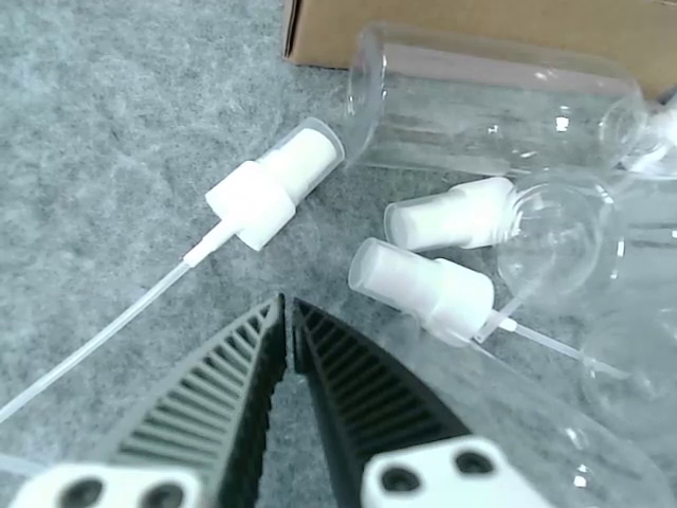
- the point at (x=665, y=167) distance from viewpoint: 18.8 centimetres
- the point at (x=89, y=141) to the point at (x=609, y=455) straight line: 20.8 centimetres
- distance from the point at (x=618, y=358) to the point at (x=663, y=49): 10.8 centimetres
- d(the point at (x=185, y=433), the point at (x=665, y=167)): 19.8 centimetres
